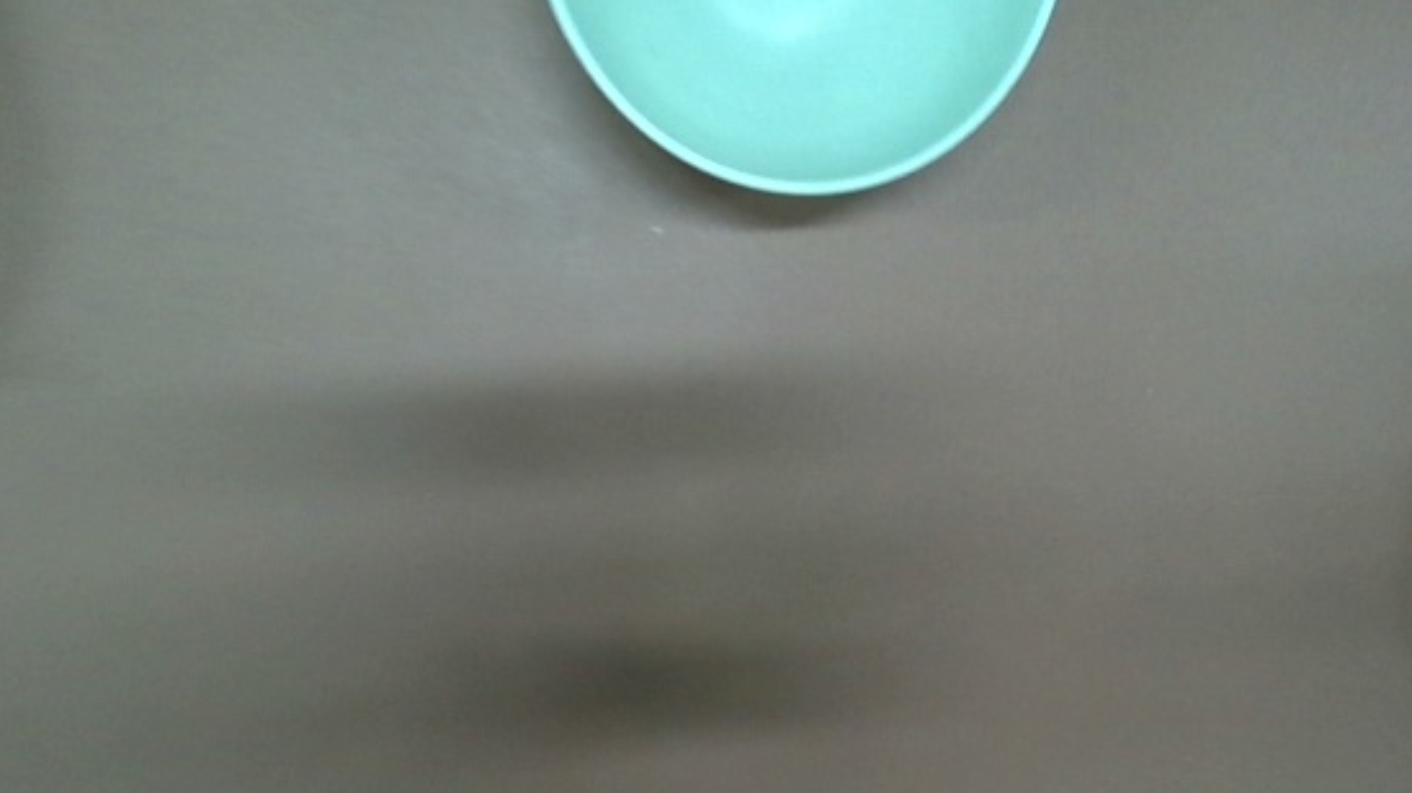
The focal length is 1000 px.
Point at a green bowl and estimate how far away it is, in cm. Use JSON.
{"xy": [800, 32], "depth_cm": 28.8}
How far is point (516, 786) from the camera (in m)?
0.35
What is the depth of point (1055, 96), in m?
0.31
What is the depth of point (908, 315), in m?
0.32
